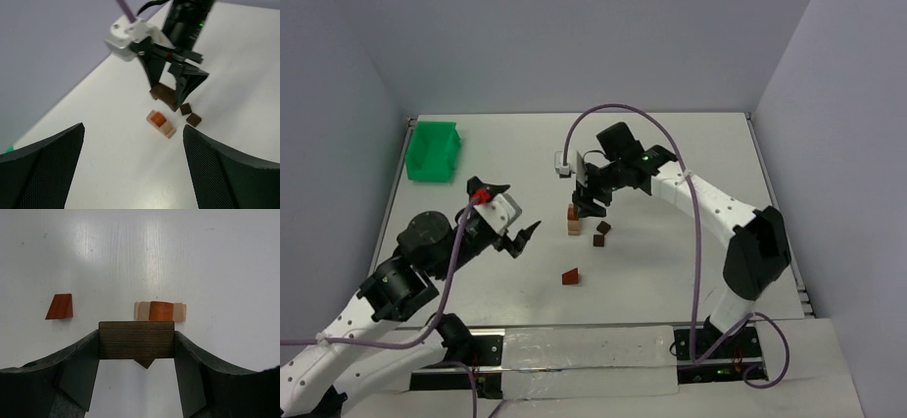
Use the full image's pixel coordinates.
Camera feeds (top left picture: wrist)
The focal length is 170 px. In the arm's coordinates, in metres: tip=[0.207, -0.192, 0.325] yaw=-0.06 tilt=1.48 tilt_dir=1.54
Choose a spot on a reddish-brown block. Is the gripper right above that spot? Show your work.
Reddish-brown block: at (157, 118)
Going straight down, the gripper lands at: (183, 185)
Error right in the image: about -0.037 m
Error up in the image: about 0.155 m
Image right, in the arm's axes = (cos(yaw), sin(yaw)) = (cos(-0.06), sin(-0.06)) = (0.998, -0.060)
Image up, in the arm's axes = (-sin(yaw), cos(yaw)) = (0.060, 0.998)
Move = error right * image right + error up * image up = -0.037 * (0.998, -0.060) + 0.155 * (0.060, 0.998) = (-0.028, 0.157) m
Goal = tip + move = (0.207, -0.192) + (-0.028, 0.157) = (0.179, -0.035) m
Length of the move = sqrt((-0.028)^2 + 0.157^2) = 0.159 m
Lined up (within 0.02 m)? 0.159 >= 0.02, so no
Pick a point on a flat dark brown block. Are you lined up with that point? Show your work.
Flat dark brown block: at (164, 93)
Going straight down, the gripper lands at: (183, 185)
Error right in the image: about 0.006 m, after correcting for the viewing angle (in raw pixels, the point is left of the landing spot)
Error up in the image: about 0.140 m
Image right, in the arm's axes = (cos(yaw), sin(yaw)) = (cos(-0.06), sin(-0.06)) = (0.998, -0.060)
Image up, in the arm's axes = (-sin(yaw), cos(yaw)) = (0.060, 0.998)
Move = error right * image right + error up * image up = 0.006 * (0.998, -0.060) + 0.140 * (0.060, 0.998) = (0.014, 0.139) m
Goal = tip + move = (0.207, -0.192) + (0.014, 0.139) = (0.221, -0.053) m
Length of the move = sqrt(0.014^2 + 0.139^2) = 0.140 m
Lined up (within 0.02 m)? 0.140 >= 0.02, so no
